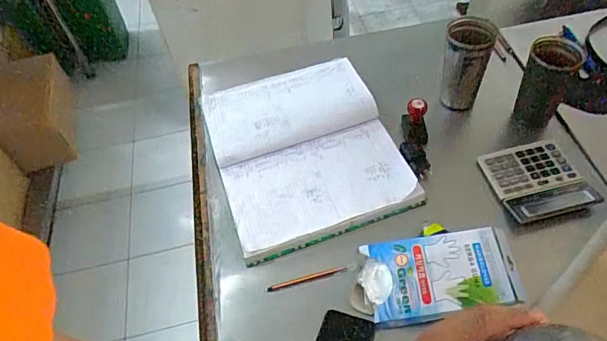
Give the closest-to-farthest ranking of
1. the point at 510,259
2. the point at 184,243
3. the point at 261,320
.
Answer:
the point at 510,259, the point at 261,320, the point at 184,243

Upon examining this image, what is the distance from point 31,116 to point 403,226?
4.700ft

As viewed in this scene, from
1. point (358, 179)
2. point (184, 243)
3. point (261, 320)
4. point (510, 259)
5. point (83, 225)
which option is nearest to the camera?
point (510, 259)

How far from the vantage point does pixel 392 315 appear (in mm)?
641

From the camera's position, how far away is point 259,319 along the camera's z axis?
711 mm

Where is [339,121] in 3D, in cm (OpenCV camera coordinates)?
(6.5, -8.5, 82.9)

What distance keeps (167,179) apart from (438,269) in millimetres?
1460

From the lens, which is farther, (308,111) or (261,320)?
(308,111)

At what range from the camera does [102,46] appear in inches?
56.40

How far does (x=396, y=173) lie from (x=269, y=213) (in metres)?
0.223

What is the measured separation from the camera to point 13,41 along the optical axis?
1604mm

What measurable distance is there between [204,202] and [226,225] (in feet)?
0.238

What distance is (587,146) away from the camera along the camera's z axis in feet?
2.656

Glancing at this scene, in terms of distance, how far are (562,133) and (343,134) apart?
1.339ft

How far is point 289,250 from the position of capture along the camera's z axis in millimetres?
732

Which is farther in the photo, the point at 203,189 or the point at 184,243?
the point at 184,243

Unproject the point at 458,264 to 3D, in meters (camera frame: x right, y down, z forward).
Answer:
(0.219, 0.132, 0.645)

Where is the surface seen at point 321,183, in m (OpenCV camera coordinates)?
(0.032, 0.023, 0.801)

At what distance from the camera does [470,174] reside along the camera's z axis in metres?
0.778

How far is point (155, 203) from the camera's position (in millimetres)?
1899

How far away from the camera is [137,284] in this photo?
5.585 ft

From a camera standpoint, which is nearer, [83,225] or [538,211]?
[538,211]

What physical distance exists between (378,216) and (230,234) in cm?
24.1
